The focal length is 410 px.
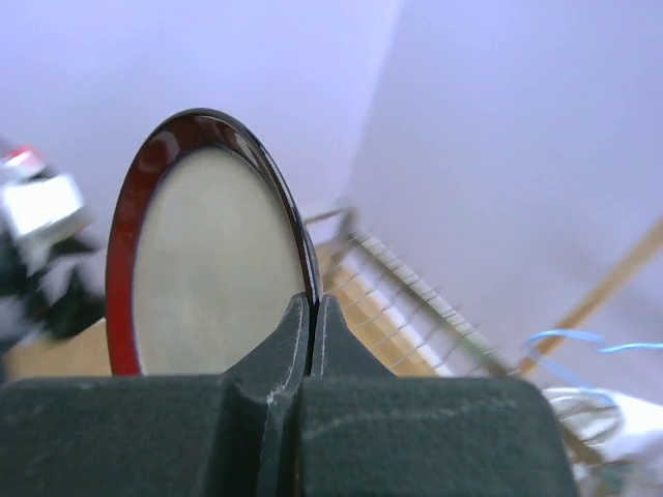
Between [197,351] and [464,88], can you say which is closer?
[197,351]

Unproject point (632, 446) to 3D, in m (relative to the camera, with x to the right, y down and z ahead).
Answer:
(0.300, 0.198, 0.405)

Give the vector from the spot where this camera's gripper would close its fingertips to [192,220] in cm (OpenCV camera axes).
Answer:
(-6.9, -3.6, 6.5)

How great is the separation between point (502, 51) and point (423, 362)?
61.7 centimetres

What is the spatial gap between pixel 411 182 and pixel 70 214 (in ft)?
2.093

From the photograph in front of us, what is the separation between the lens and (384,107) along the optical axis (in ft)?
2.764

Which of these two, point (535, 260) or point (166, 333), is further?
point (535, 260)

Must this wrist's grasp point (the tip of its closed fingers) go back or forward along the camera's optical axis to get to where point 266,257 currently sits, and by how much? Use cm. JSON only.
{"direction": "forward", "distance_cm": 2.9}

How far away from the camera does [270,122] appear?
0.753m

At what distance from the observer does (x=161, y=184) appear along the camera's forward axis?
233mm

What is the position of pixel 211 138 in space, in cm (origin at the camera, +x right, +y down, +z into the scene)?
(-6.0, -5.5, 19.7)

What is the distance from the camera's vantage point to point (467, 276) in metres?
0.780

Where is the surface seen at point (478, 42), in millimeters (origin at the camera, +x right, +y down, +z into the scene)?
(235, -340, 660)

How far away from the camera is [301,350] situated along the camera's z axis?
9.3 cm

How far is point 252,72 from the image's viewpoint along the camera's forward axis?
66.8cm

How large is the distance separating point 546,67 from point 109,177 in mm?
684

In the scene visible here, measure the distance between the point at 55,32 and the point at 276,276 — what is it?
1.701 ft

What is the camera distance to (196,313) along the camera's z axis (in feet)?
0.694

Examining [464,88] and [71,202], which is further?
[464,88]

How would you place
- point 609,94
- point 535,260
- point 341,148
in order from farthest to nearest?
point 341,148 > point 535,260 > point 609,94

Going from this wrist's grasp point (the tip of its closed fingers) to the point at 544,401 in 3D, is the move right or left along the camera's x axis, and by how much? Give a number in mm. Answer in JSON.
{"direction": "right", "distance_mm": 24}

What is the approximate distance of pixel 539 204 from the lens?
25.39 inches

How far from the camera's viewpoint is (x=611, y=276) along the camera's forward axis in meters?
0.466

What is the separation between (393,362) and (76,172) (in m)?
0.677

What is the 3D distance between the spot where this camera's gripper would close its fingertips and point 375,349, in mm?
764

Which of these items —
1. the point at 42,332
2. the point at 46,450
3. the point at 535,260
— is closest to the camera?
the point at 46,450

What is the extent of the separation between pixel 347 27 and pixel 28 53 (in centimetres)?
48.6
